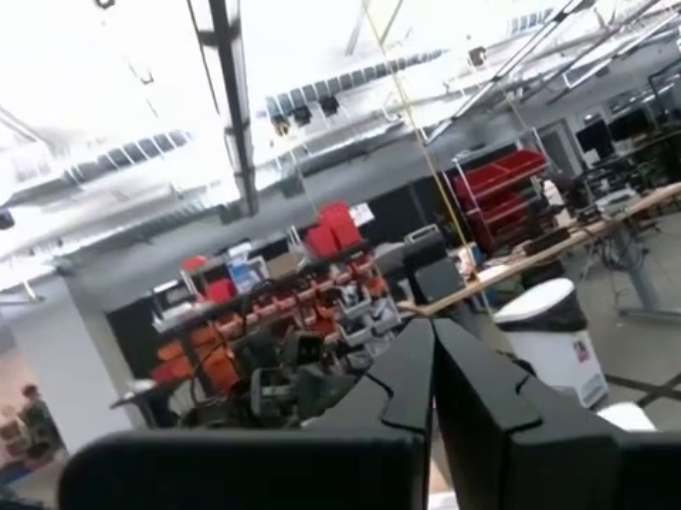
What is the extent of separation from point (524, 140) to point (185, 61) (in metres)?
3.449

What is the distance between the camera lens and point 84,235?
439.3cm

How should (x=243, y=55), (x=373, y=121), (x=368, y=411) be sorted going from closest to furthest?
(x=368, y=411), (x=243, y=55), (x=373, y=121)

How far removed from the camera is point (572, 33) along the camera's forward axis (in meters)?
4.650

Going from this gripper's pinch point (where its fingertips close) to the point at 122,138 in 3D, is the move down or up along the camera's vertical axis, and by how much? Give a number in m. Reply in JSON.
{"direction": "up", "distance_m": 0.963}

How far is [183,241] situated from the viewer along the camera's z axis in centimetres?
468.0

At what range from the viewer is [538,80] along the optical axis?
4.748m

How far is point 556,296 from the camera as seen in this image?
212.1cm

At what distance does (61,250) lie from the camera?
441.5 centimetres

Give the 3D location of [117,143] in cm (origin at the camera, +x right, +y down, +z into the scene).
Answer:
(-178.0, -89.3, 385.9)

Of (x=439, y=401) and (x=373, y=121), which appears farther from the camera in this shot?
(x=373, y=121)

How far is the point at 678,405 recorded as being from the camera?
1.848 metres

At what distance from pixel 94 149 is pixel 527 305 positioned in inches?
137.12

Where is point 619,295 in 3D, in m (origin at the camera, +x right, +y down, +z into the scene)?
(2.163, 0.315, 3.359)

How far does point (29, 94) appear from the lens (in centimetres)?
326.4

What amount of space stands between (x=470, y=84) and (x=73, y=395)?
16.296ft

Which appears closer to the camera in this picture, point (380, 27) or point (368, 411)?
point (368, 411)

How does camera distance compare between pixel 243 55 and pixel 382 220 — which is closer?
pixel 243 55

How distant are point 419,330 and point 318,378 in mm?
517

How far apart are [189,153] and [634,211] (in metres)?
3.499

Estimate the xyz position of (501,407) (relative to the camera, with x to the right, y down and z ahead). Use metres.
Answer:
(0.023, 0.021, 0.062)

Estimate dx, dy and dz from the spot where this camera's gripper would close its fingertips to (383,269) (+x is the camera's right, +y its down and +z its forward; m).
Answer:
(0.230, 0.066, 2.489)

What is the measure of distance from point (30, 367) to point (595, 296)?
511.7 centimetres

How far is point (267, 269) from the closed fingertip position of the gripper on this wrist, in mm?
2330

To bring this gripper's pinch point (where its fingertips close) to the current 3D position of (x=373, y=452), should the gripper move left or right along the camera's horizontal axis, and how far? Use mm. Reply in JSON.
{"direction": "left", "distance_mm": 18}

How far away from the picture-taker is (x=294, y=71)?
4041 mm

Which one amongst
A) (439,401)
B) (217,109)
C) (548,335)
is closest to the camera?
(439,401)
